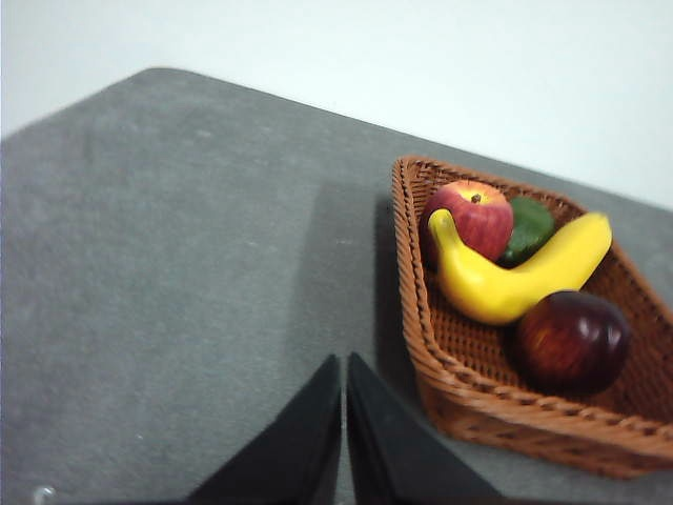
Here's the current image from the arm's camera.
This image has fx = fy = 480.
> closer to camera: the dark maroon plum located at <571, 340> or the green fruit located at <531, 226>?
dark maroon plum
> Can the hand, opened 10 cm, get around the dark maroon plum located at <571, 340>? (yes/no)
Yes.
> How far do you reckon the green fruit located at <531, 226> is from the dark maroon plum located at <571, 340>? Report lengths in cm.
14
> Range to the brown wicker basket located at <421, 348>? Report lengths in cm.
23
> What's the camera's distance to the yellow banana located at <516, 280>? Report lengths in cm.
32
